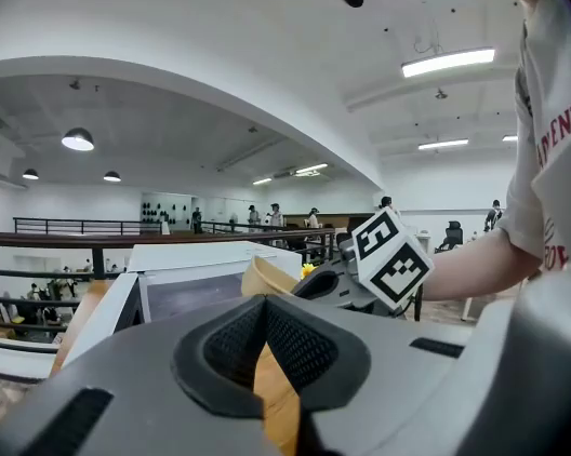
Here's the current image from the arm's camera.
3D dist the white microwave at x=206, y=259 to the spot at pixel x=142, y=273: 15.3 centimetres
distance camera to the spot at pixel x=333, y=101: 235.6 centimetres
the white microwave at x=206, y=259 z distance from camera: 36.3 centimetres
camera-to-spot at pixel x=331, y=98 distance: 229.2 centimetres
